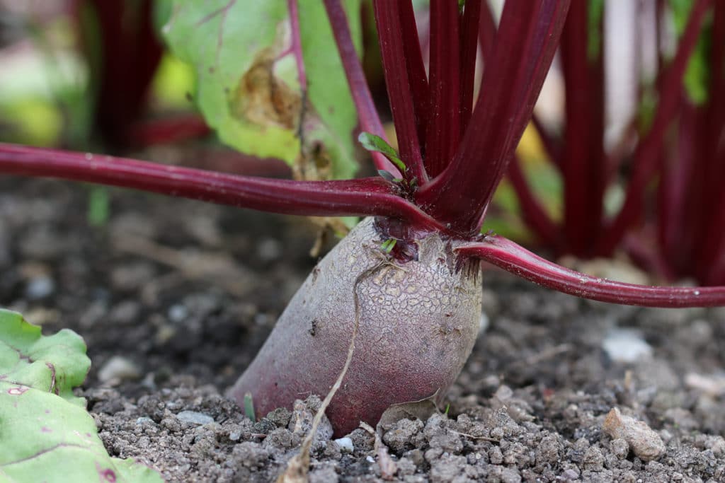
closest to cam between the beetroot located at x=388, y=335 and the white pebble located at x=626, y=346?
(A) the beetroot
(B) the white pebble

(A) the beetroot

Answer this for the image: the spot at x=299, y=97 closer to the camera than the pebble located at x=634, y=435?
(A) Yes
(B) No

(B) No

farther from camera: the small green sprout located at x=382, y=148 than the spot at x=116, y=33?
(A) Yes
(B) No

(B) No

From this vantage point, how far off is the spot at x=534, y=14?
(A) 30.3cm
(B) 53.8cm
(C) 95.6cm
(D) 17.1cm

(A) 30.3cm

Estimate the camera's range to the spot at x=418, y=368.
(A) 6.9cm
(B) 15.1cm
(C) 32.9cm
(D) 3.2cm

(C) 32.9cm

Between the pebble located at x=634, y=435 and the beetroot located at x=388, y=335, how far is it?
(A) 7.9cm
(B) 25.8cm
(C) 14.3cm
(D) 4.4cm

(A) 7.9cm

